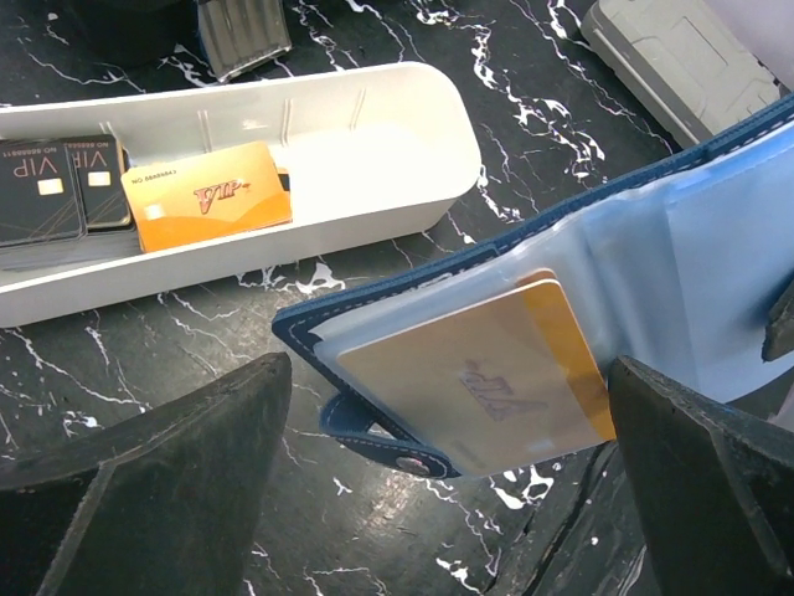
<question>Does moving the card holder at (674,248) to the image centre require increasing its x-coordinate?
(a) no
(b) yes</question>
<answer>a</answer>
<question>Is the card holder at (674,248) neither right of the centre nor in the exact middle of the photo?
(a) yes
(b) no</question>
<answer>b</answer>
